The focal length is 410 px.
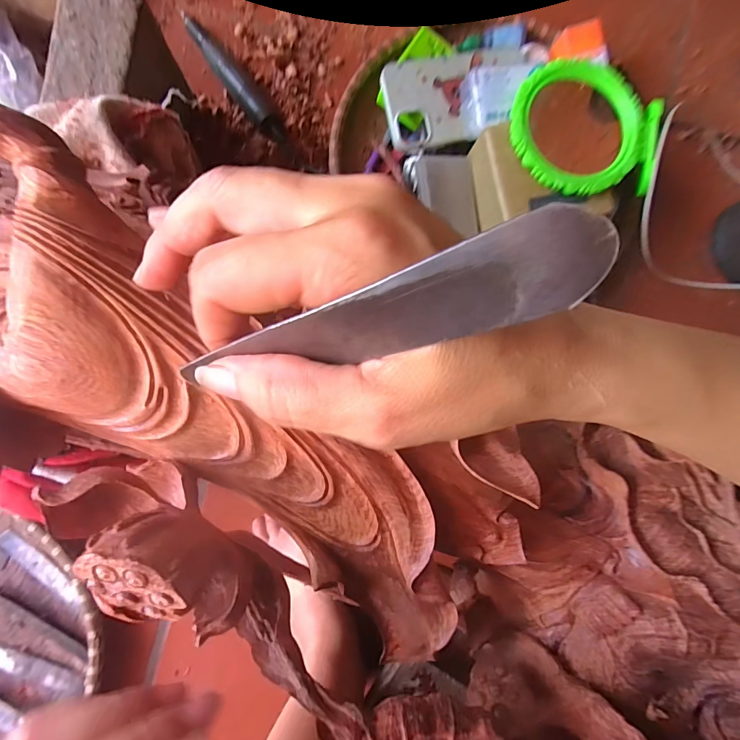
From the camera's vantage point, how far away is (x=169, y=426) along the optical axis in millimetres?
178

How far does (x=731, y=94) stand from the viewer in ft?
1.540

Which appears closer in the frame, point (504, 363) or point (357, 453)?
point (504, 363)

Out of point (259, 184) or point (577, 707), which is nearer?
point (259, 184)

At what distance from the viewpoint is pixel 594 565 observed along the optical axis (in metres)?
0.239

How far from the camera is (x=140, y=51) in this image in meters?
0.319

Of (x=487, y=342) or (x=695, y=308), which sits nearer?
(x=487, y=342)

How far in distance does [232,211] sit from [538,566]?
242mm

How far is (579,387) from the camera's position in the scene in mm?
119

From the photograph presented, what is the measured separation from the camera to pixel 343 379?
11.3 cm

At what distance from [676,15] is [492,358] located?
628 millimetres

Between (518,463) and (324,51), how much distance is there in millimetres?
481

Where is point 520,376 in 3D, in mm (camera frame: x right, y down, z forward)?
(41, 2, 112)

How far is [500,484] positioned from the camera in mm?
209

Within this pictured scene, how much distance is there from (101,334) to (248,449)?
0.075 metres

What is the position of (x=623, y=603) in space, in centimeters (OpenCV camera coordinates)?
(14.1, 13.0, 22.6)

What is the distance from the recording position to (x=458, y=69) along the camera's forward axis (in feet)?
1.330

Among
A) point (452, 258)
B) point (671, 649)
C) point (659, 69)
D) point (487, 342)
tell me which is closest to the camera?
point (452, 258)

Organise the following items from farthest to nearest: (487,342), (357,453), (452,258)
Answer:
(357,453) > (487,342) > (452,258)

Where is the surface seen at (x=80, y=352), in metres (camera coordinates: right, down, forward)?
(-0.108, -0.007, 0.152)

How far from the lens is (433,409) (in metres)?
0.111

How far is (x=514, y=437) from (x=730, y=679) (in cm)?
20.3

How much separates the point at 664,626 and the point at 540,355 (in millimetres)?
214
